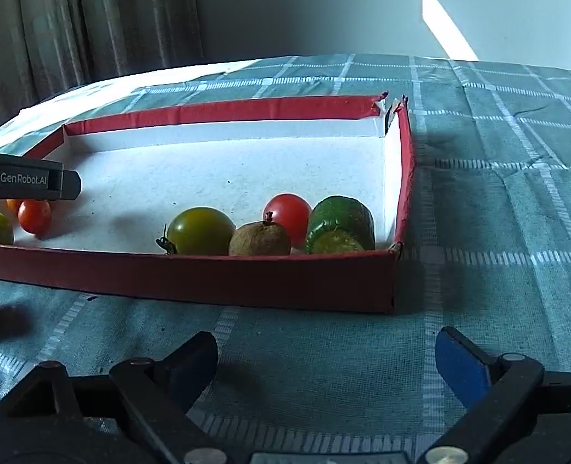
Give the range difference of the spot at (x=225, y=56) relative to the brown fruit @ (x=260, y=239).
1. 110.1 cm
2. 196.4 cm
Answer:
1
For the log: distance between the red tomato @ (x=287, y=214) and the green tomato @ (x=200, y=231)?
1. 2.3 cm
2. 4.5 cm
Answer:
2
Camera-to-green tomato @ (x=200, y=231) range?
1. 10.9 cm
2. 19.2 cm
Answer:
2
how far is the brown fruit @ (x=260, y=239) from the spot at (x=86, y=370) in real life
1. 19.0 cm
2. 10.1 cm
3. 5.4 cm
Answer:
2
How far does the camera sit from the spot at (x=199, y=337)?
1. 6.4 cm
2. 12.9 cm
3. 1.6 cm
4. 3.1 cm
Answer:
2
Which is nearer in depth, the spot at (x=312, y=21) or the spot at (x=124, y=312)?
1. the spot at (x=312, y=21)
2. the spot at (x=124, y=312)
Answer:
2
